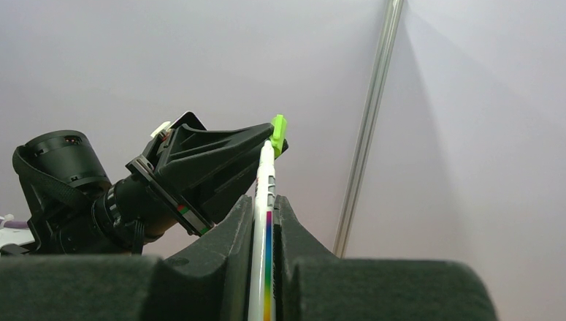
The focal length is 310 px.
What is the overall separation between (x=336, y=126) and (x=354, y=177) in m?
0.173

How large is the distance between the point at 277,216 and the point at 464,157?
2.427 ft

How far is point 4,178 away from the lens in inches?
24.85

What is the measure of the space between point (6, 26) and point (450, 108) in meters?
0.943

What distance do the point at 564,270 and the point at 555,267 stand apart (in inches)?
0.47

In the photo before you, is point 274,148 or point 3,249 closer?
point 274,148

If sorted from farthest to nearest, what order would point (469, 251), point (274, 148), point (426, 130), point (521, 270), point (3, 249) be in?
point (426, 130), point (469, 251), point (521, 270), point (3, 249), point (274, 148)

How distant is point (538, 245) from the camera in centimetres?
60.2

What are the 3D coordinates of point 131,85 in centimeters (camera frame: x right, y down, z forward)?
(-32.0, -15.7, 65.3)

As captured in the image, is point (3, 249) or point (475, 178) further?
point (475, 178)

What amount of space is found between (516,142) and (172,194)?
69.9 centimetres

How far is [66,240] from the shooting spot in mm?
250

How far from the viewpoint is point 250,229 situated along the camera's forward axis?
0.391 feet

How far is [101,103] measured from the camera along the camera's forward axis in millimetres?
644

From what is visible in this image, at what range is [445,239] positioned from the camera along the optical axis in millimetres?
748

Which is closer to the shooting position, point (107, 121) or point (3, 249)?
point (3, 249)

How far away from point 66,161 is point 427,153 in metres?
0.768

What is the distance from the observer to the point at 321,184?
91.2 cm

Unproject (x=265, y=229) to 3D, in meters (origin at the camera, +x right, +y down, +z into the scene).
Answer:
(-0.006, 0.025, 0.115)

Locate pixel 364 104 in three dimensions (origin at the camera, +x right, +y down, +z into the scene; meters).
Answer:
(0.234, -0.163, 0.913)

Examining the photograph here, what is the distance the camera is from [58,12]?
1.951ft

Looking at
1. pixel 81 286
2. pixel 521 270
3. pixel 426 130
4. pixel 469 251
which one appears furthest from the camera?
pixel 426 130

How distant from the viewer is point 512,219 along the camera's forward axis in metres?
0.640
